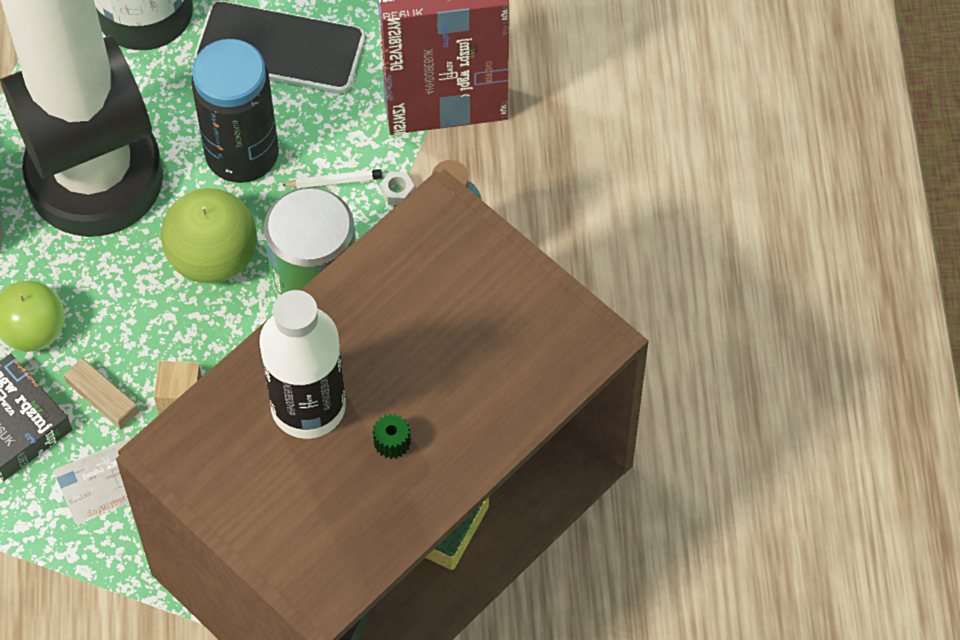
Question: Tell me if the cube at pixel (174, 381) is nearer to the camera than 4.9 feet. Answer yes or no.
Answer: No

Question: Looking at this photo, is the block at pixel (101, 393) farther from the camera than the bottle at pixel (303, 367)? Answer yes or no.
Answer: Yes

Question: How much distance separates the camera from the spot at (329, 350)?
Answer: Around 5.9 feet

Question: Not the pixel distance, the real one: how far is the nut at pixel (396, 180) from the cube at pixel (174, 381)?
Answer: Around 0.9 feet

